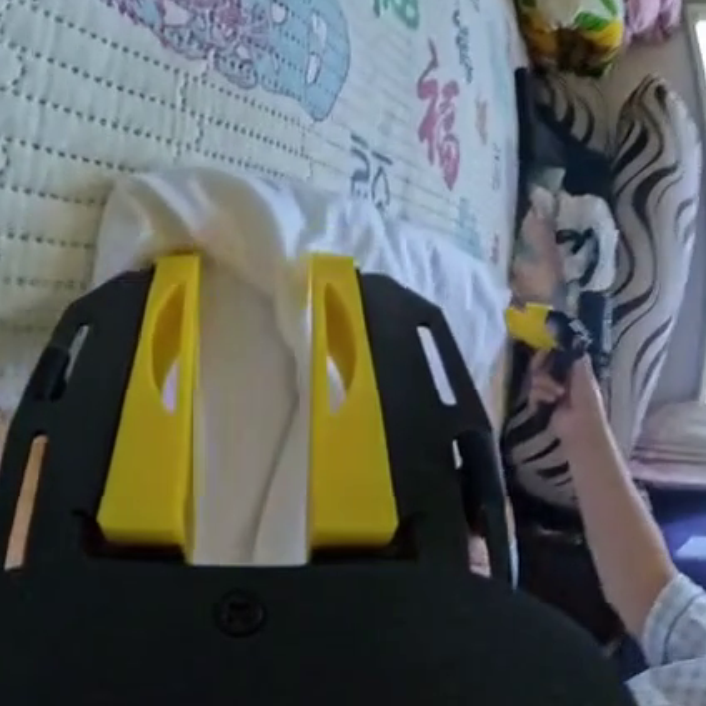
Find out if the surface at (77, 49) is farther than 65 millimetres from the camera
Yes.

quick q: the surface at (510, 633) farther from cam than the surface at (398, 4)?
No.

Guess how far the surface at (94, 243) is from the lens. Reply in plain English.
124 millimetres, roughly.

How do the surface at (468, 130) and the surface at (54, 272) compare, which is closer to the camera? Reply in plain English.
The surface at (54, 272) is closer.

distance the surface at (510, 633) and the surface at (54, 272)
Reply in plain English.
The distance is about 133 millimetres.

Checking: how far is the surface at (398, 4) from the surface at (77, 49)? Reply in plain English.
Just about 265 millimetres.

camera to the surface at (503, 25) distance pls
Reply in plain English.
It's roughly 656 millimetres from the lens.

The surface at (94, 243) is how far from the surface at (468, 130)? Reply in plain English.
Roughly 425 millimetres.

